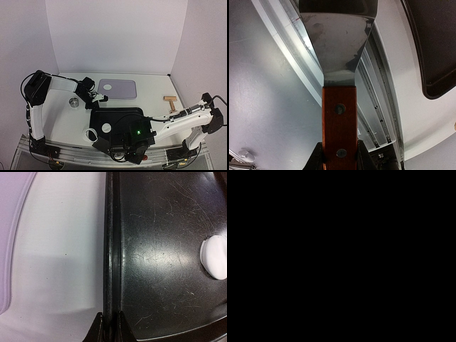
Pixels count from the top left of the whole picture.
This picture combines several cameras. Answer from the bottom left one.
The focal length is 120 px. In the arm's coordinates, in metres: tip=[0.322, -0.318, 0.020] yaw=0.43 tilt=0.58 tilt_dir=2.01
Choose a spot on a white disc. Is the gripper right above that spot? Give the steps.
White disc: at (215, 257)
Spot straight below the gripper: (109, 317)
Error right in the picture ≈ 0.124 m
Error up in the picture ≈ 0.051 m
Picture right, in the arm's axes = (cos(yaw), sin(yaw)) = (cos(0.43), sin(0.43)) = (0.909, 0.417)
Picture up, in the arm's axes = (-sin(yaw), cos(yaw)) = (-0.417, 0.909)
Move = error right * picture right + error up * picture up = 0.124 * (0.909, 0.417) + 0.051 * (-0.417, 0.909) = (0.091, 0.098) m
New position = tip + move = (0.322, -0.318) + (0.091, 0.098) = (0.413, -0.220) m
Distance to move = sqrt(0.091^2 + 0.098^2) = 0.134 m
Lined up (within 0.02 m)? 0.134 >= 0.02, so no
